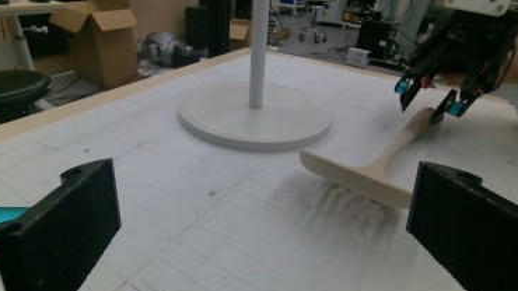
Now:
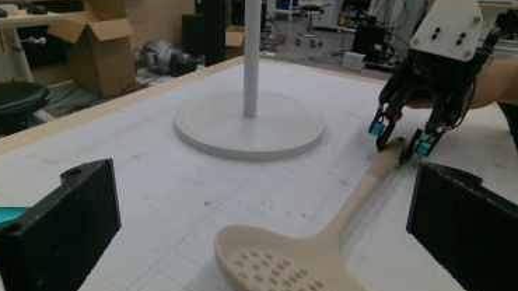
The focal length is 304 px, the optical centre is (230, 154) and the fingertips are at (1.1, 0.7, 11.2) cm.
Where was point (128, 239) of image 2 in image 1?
[130, 228]
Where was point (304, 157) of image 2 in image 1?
[311, 149]
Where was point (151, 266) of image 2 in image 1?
[155, 255]
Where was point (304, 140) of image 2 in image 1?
[311, 132]
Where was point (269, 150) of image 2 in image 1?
[275, 141]
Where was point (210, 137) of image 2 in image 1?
[215, 127]
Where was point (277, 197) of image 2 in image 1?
[284, 189]
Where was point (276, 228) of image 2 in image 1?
[282, 220]
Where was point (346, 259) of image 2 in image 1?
[353, 252]
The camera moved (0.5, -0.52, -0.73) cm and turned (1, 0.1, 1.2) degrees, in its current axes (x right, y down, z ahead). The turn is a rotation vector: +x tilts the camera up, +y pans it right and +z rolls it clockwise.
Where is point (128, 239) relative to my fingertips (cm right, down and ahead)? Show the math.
Match in image 1: (130, 228)
Lens distortion: small
Without the rotation = (130, 228) rotated by (-1, -0.1, -1.2) degrees = (131, 236)
Disparity in x = 131 - 128 = 3 px, too small to triangulate
Depth by eye: about 23.9 cm
Right of the camera = (x - centre x) * depth / focal length = (128 - 230) * 23.9 / 304 = -8.0 cm
Down from the camera = (y - centre y) * depth / focal length = (239 - 154) * 23.9 / 304 = 6.7 cm
Offset = (right, down, depth) - fingertips = (-8.0, 6.7, 23.9) - (1.1, 0.7, 11.2) = (-9.1, 6.0, 12.7) cm
Would closing now pinch that exact spot? no
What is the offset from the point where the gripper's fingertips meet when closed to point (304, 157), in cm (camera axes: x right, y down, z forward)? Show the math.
Match in image 1: (311, 149)
Lens distortion: small
Without the rotation = (311, 149) rotated by (-1, -0.1, -1.2) degrees = (310, 153)
Disparity in x = 310 - 304 = 6 px, too small to triangulate
Depth by eye: about 36.0 cm
Right of the camera = (x - centre x) * depth / focal length = (304 - 230) * 36.0 / 304 = 8.8 cm
Down from the camera = (y - centre y) * depth / focal length = (157 - 154) * 36.0 / 304 = 0.4 cm
Offset = (right, down, depth) - fingertips = (8.8, 0.4, 36.0) - (1.1, 0.7, 11.2) = (7.7, -0.3, 24.8) cm
Would closing now pinch that exact spot? no
